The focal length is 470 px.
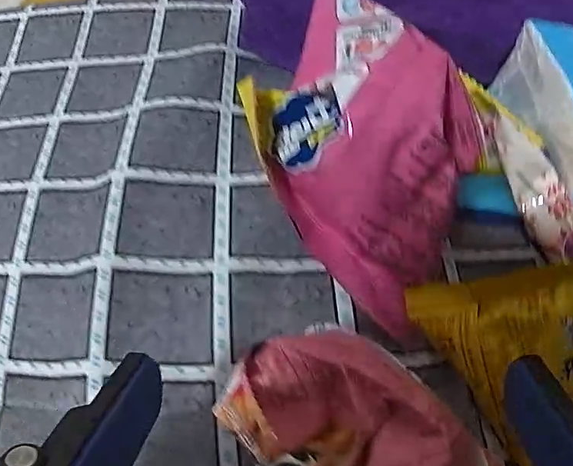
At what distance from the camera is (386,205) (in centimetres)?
14.2

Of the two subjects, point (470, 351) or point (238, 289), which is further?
point (238, 289)

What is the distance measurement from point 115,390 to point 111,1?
23.1cm

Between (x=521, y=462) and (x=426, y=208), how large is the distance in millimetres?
87

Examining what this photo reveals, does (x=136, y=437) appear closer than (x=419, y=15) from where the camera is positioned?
Yes

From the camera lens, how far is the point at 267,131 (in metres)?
0.155

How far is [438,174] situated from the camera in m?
0.141

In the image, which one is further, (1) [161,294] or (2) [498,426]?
(1) [161,294]

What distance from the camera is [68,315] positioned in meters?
0.155

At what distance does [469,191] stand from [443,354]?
7.9 cm

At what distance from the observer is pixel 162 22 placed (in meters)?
0.235

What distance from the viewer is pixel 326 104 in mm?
142

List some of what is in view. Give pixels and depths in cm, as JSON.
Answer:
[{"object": "large pink bag", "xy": [387, 158], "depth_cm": 13.5}, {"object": "gold packet", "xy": [524, 334], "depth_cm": 11.5}]

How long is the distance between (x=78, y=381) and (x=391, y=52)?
0.145 meters

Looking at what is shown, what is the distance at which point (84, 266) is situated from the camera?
16.5cm

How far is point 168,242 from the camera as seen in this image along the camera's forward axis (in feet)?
0.564

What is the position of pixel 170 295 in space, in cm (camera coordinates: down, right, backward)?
(2.2, -4.1, -16.1)

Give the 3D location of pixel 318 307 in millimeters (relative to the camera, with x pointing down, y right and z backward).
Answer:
(26, 11, -161)
